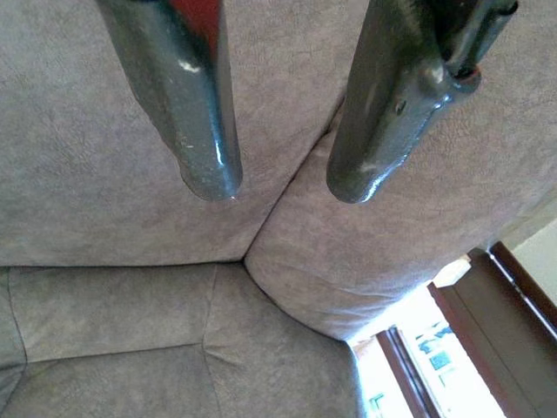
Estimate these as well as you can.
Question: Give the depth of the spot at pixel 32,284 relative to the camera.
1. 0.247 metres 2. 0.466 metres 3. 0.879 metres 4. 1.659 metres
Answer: 2

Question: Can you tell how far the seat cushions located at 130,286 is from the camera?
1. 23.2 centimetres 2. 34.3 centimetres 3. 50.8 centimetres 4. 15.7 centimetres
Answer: 3

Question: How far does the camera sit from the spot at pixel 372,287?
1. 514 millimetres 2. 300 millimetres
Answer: 1

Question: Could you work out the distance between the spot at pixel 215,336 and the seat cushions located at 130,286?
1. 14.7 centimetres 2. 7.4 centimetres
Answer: 1

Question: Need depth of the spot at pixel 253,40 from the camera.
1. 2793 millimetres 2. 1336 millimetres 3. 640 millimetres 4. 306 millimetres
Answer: 4

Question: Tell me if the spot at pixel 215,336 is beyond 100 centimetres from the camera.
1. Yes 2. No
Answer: 2

